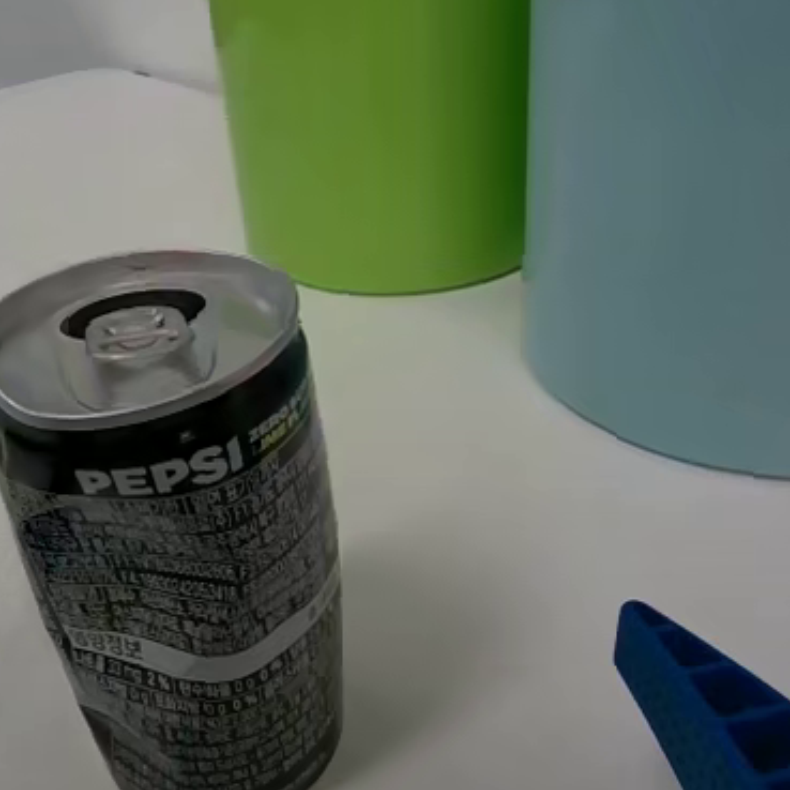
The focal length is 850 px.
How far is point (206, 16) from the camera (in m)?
0.645
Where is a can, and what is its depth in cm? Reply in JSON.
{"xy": [163, 480], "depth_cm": 11.8}
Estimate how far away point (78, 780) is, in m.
0.180
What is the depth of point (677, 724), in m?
0.120
